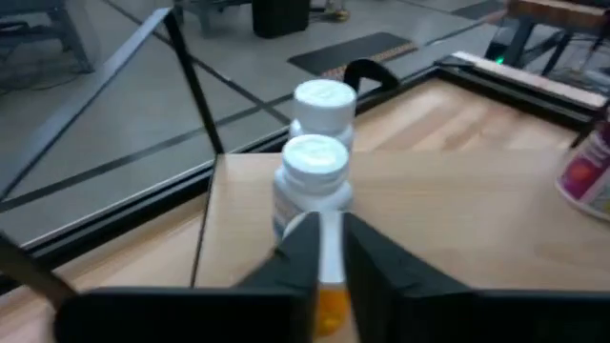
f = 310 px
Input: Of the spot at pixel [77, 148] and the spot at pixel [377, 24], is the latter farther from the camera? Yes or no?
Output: yes
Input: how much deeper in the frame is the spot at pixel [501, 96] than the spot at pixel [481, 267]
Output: 29.1 cm
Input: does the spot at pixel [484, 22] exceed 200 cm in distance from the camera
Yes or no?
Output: yes
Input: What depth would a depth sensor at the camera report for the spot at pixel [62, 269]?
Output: 25.5 cm
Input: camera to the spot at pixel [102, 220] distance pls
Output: 27.6 cm
